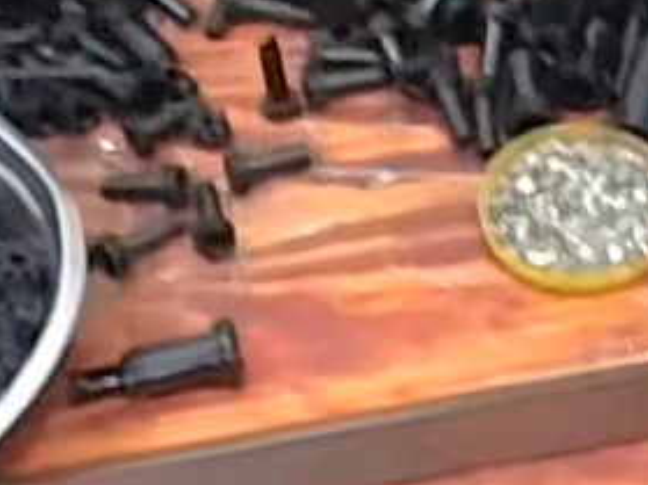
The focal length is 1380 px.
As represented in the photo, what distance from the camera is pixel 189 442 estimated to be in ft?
1.767

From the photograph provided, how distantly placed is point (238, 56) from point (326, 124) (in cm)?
6.5

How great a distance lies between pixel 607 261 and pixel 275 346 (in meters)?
0.142

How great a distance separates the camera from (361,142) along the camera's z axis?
2.071 feet

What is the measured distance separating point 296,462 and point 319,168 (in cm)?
15.4

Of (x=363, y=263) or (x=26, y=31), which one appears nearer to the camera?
(x=363, y=263)

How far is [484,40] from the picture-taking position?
63.9cm

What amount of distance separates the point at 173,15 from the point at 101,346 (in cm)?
20.2

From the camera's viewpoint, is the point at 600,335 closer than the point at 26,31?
Yes

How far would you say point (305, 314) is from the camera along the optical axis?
573 mm

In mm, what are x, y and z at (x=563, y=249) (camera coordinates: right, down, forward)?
(100, 3, 574)

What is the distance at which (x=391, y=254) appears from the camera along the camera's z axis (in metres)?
0.589

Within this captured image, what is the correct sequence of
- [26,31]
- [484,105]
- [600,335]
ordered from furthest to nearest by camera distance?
1. [26,31]
2. [484,105]
3. [600,335]

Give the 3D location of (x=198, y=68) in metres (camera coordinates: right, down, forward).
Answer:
(-0.060, -0.084, 0.678)

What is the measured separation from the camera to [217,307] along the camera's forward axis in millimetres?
579

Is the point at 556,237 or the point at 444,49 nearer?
the point at 556,237

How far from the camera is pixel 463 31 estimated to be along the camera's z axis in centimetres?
64.3

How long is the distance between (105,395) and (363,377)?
0.101m

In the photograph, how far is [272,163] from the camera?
628mm

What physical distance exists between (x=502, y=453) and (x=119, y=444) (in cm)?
14.8

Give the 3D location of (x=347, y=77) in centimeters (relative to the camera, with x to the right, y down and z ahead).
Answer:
(1.1, -7.7, 64.9)

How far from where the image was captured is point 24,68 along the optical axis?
0.675 m

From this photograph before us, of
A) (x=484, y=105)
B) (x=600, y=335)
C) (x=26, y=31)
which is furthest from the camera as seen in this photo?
(x=26, y=31)
